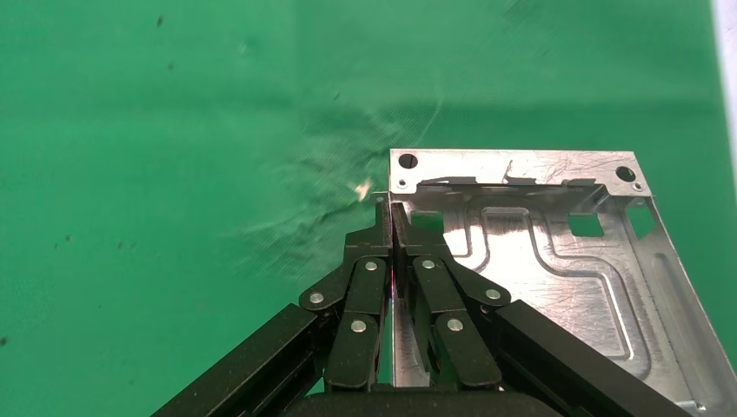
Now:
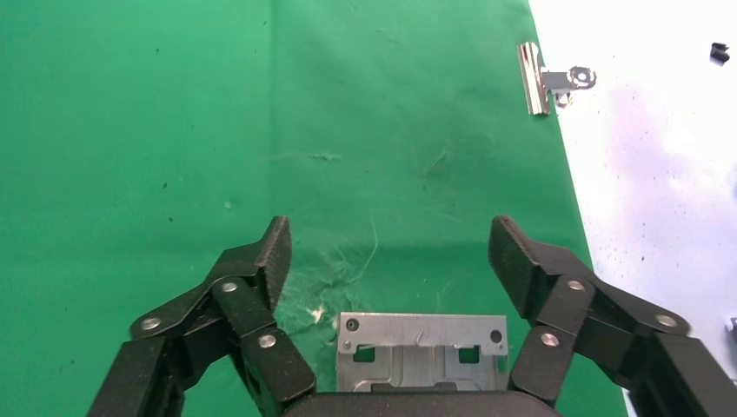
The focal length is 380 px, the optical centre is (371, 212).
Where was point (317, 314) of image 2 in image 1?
[362, 189]
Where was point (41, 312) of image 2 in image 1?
[23, 179]
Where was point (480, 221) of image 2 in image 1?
[580, 75]
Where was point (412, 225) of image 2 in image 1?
[488, 79]
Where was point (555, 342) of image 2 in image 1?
on the gripper
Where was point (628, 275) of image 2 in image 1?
out of view
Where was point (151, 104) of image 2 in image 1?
out of view
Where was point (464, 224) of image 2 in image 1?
[558, 79]
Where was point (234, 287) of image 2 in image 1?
on the gripper
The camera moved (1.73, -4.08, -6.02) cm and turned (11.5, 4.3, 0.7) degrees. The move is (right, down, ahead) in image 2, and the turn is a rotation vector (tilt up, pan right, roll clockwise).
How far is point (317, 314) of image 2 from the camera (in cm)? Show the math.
Same point in image 1: (362, 189)
Lens distortion: small
With the camera's turn undone = (362, 189) rotated by (-11.5, -4.3, -0.7) degrees = (333, 266)
Disparity in y = 266 - 314 = -48 px
Pixels from centre = 266 - 212 = 54 px
Depth = (focal length * move down - pixels from centre * move ahead) / disparity = (380 * (-4.08) - 54 * (-6.02)) / (-48) = (-1550.4 - (-325.08)) / (-48) = -1225.32 / (-48) = 25.5 cm
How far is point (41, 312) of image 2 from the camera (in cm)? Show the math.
Same point in image 1: (23, 179)
Lens distortion: small
With the camera's turn undone = (23, 179) rotated by (-11.5, -4.3, -0.7) degrees = (-35, 261)
Disparity in x = -35 - 41 = -76 px
Pixels from centre = -35 - 371 = -406 px
Depth = (focal length * move right - pixels from centre * move ahead) / disparity = (380 * 1.73 - (-406) * (-6.02)) / (-76) = (657.4 - 2444.12) / (-76) = -1786.72 / (-76) = 23.5 cm
